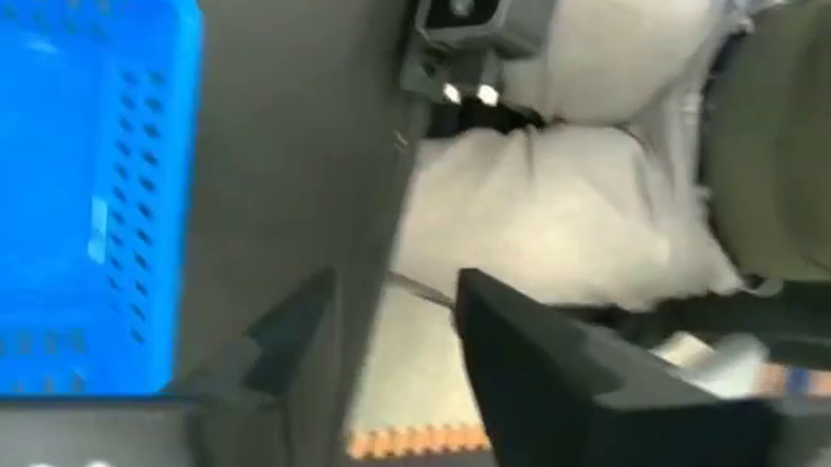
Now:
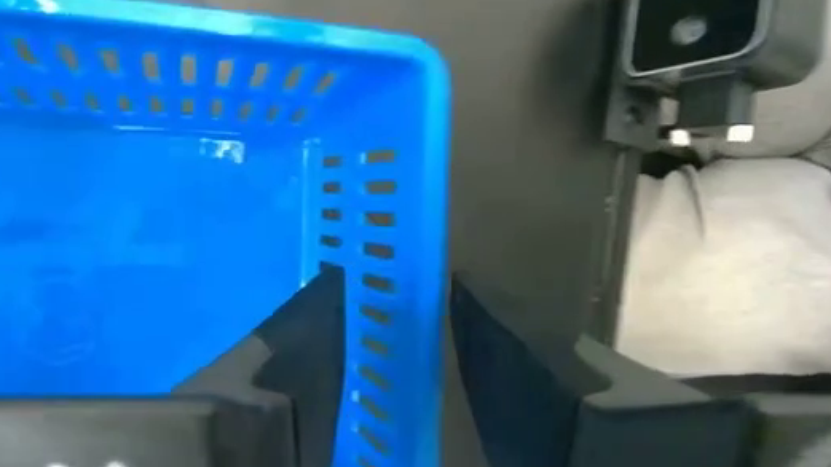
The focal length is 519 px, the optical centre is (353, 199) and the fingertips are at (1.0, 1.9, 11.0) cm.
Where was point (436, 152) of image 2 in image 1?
[190, 83]
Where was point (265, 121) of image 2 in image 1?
[66, 29]
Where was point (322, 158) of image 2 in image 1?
[119, 68]
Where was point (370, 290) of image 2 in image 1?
[143, 189]
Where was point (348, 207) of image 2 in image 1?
[132, 117]
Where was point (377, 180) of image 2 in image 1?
[150, 98]
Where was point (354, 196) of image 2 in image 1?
[136, 108]
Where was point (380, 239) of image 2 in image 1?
[150, 149]
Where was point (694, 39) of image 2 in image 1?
[465, 10]
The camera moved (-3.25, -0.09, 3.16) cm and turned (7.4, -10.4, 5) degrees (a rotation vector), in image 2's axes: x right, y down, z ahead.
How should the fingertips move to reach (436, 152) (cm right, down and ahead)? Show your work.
Match in image 1: (190, 83)
Lens distortion: small
Without the rotation = (190, 83) rotated by (-7.4, 10.4, -5) degrees = (285, 165)
Parallax in x = 285 - 436 = -151 px
Pixels from centre = 285 - 353 = -68 px
Depth = (focal length × move right - pixels from centre × move ahead) / parallax = (519 × (-3.25) - (-68) × 3.16) / (-151) = (-1686.75 - (-214.88)) / (-151) = -1471.87 / (-151) = 9.7 cm
Right of the camera = (x - centre x) × depth / focal length = (436 - 353) × 9.7 / 519 = 1.6 cm
Down from the camera = (y - centre y) × depth / focal length = (152 - 199) × 9.7 / 519 = -0.9 cm
Offset = (right, down, depth) - fingertips = (1.6, -0.9, 9.7) - (1.0, 1.9, 11.0) = (0.6, -2.8, -1.3) cm
Between the fingers? no
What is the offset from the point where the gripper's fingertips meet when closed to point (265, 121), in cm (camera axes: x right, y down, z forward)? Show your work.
Match in image 1: (66, 29)
Lens distortion: small
Without the rotation = (66, 29) rotated by (-7.4, 10.4, -5) degrees = (176, 130)
Parallax in x = 176 - 265 = -89 px
Pixels from centre = 176 - 353 = -177 px
Depth = (focal length × move right - pixels from centre × move ahead) / parallax = (519 × (-3.25) - (-177) × 3.16) / (-89) = (-1686.75 - (-559.32)) / (-89) = -1127.43 / (-89) = 12.7 cm
Right of the camera = (x - centre x) × depth / focal length = (265 - 353) × 12.7 / 519 = -2.2 cm
Down from the camera = (y - centre y) × depth / focal length = (121 - 199) × 12.7 / 519 = -1.9 cm
Offset = (right, down, depth) - fingertips = (-2.2, -1.9, 12.7) - (1.0, 1.9, 11.0) = (-3.2, -3.8, 1.7) cm
Between the fingers? no
